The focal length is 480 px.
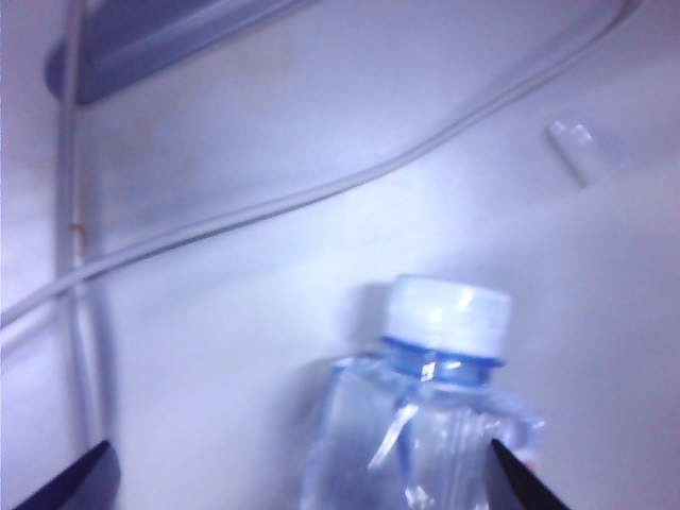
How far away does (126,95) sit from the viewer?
5.86 inches

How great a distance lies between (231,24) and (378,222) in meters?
0.077

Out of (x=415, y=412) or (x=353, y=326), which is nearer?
(x=415, y=412)

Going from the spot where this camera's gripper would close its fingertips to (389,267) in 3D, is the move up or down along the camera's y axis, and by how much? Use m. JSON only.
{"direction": "up", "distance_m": 0.033}

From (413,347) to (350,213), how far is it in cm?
5.3

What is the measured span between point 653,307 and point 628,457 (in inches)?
2.08

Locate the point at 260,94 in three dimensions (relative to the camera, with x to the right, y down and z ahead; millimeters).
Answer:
(-27, -51, 154)

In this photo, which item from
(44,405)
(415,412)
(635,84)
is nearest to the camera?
(415,412)

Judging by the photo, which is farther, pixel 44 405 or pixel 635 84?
pixel 635 84

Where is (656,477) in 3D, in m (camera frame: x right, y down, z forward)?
(0.109, 0.079, 0.170)

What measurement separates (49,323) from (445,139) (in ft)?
0.446

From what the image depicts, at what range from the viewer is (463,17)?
16.3cm

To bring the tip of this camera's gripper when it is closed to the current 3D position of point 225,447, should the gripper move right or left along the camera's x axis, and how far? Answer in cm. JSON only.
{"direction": "left", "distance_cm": 2.8}

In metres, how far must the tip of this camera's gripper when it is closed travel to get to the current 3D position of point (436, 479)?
0.041

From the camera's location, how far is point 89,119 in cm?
14.8

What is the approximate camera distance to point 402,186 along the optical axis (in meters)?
0.160

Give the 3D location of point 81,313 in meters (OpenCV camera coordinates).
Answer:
(-0.079, 0.018, 0.146)

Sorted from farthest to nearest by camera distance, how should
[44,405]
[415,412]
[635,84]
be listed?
1. [635,84]
2. [44,405]
3. [415,412]

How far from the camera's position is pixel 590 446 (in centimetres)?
16.6

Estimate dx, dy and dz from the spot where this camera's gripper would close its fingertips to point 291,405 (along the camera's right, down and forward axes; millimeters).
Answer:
(-8, 11, 57)

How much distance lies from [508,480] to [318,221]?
0.094m

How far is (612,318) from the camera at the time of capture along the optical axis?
16.8 centimetres

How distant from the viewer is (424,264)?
6.29 inches

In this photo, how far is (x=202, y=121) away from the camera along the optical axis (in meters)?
0.151

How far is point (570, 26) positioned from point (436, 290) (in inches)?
4.52

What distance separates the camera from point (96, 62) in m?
0.146

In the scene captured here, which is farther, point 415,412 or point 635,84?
point 635,84
